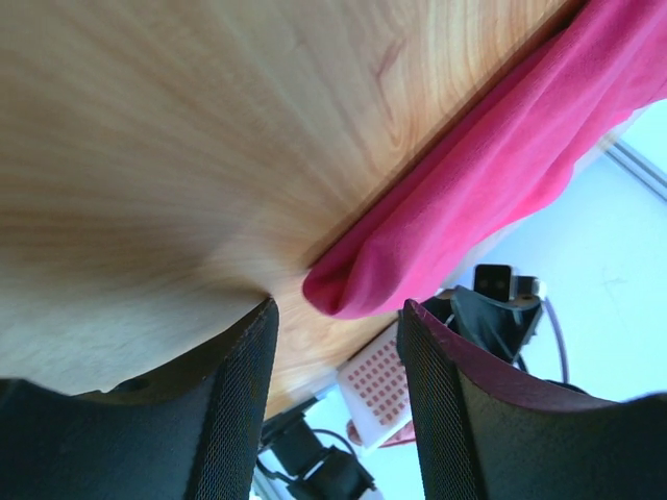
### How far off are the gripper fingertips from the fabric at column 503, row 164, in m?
0.08

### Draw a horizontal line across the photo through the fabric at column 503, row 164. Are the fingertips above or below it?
below

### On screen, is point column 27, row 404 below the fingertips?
yes

